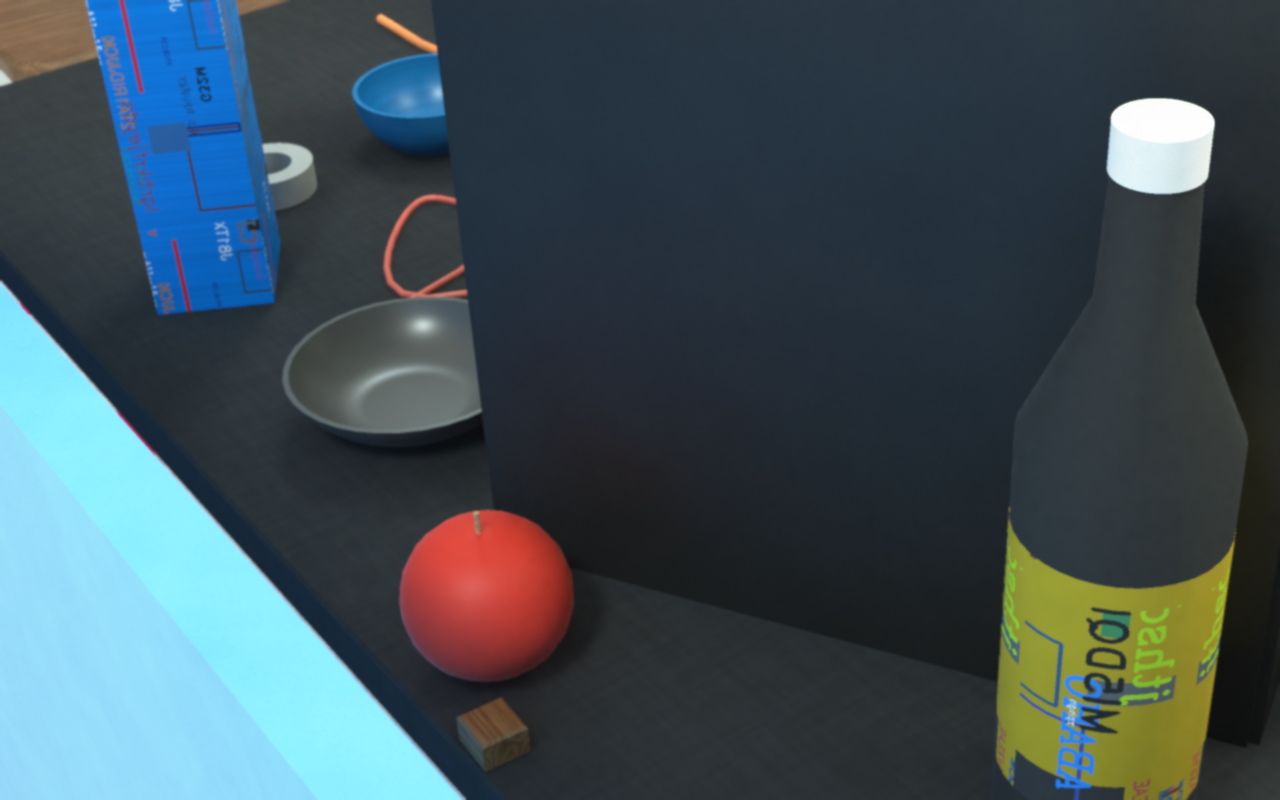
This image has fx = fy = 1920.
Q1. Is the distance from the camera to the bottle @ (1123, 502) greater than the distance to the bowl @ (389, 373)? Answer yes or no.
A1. No.

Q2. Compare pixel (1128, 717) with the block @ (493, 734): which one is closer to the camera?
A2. Pixel (1128, 717).

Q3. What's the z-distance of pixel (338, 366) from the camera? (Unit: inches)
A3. 40.6 inches.

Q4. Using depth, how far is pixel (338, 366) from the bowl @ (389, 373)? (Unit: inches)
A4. 1.1 inches.

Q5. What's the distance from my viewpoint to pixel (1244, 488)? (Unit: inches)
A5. 28.0 inches.

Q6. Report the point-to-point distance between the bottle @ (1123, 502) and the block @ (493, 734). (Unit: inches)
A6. 11.6 inches.

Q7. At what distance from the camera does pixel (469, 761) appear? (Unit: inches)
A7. 31.4 inches.

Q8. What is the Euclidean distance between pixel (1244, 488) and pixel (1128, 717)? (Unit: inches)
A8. 4.2 inches.

